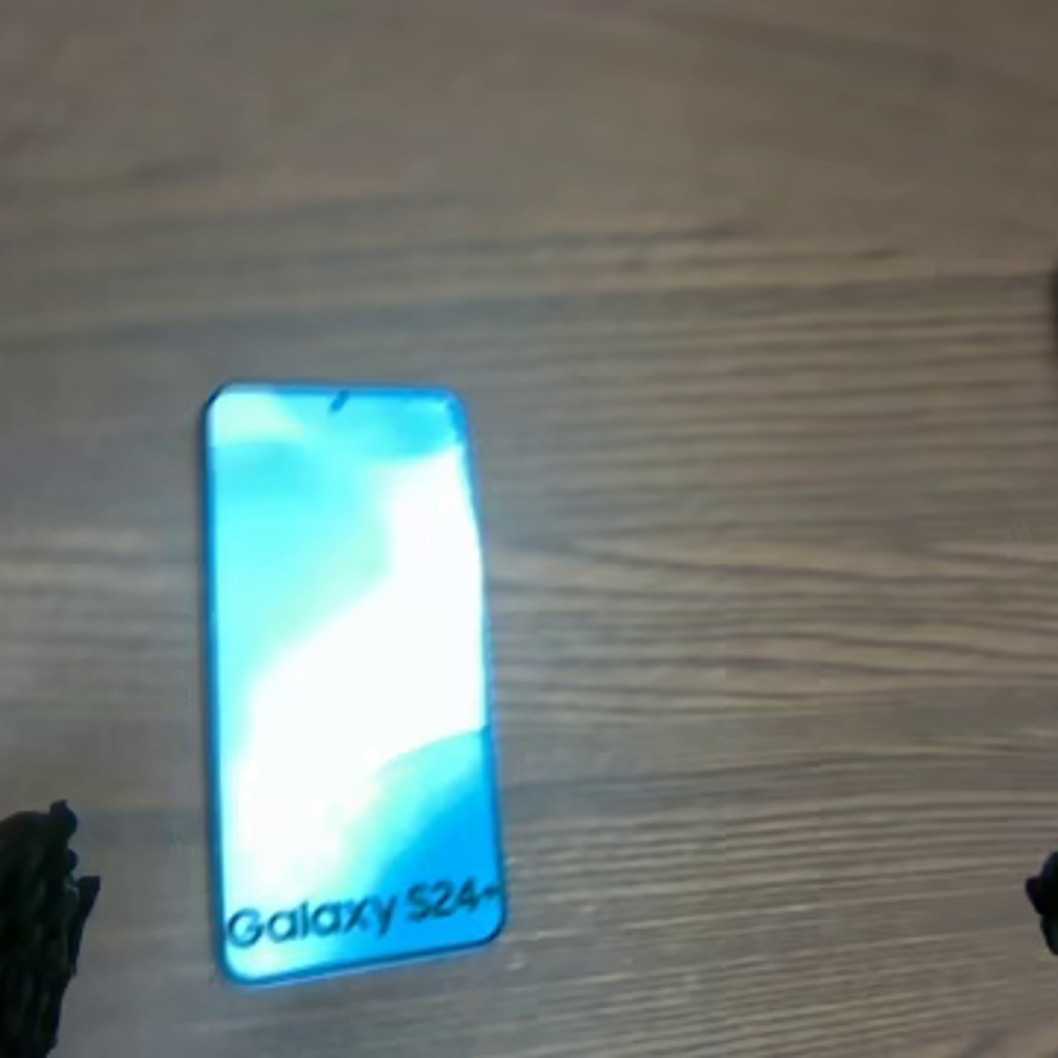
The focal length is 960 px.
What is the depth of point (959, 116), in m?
0.40
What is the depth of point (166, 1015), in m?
0.23
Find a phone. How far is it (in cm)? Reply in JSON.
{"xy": [345, 562], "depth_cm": 26.6}
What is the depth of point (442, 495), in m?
0.28
